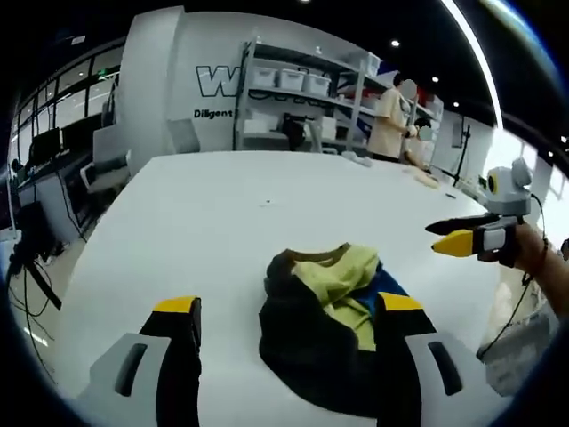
how far is the point at (246, 274) from the point at (329, 349) in real life
Roughly is fine. Reply in plain English. A straight line from the point at (329, 349) to the point at (246, 274) would be 7 inches long.
Which object, the point at (365, 321) or the point at (329, 240), has more distance to the camera? Reply in plain English. Of the point at (365, 321) and the point at (329, 240), the more remote from the camera is the point at (329, 240).
What's the depth to the point at (329, 349)? Roughly is fine. Reply in plain English. The distance from the camera to the point at (329, 349) is 7 inches.
What's the distance from my viewpoint to the point at (434, 108)? Roughly is fine. Reply in plain English. The estimated depth of the point at (434, 108) from the camera is 116 inches.
Give me the depth of the point at (246, 274). Roughly is fine. Reply in plain English. The range from the camera to the point at (246, 274) is 11 inches.
depth of the point at (323, 262)
Roughly is fine. Reply in plain English. The scene depth at the point at (323, 262) is 12 inches.
How far does the camera sit from the point at (317, 79)? Roughly is fine. Reply in plain English. The point at (317, 79) is at a depth of 72 inches.
Straight-line distance, the point at (365, 321) to the point at (317, 79)? Roughly is fine. Reply in plain English. In the real scene, the point at (365, 321) and the point at (317, 79) are separated by 94 inches, point to point.
